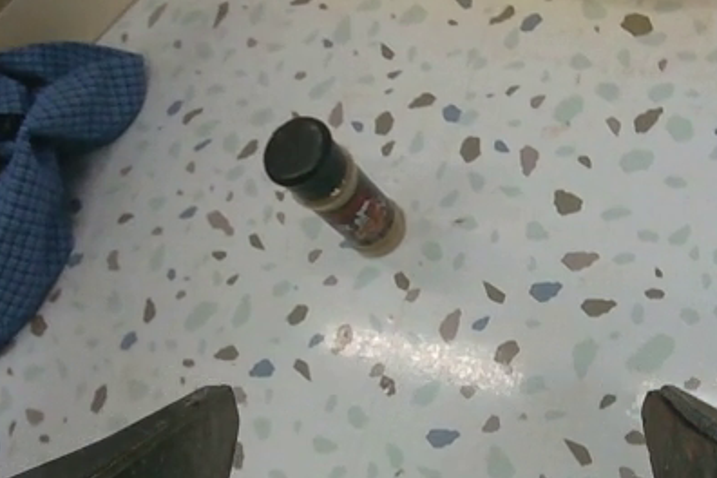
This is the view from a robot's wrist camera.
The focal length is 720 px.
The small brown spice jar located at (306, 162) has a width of 3.4 cm.
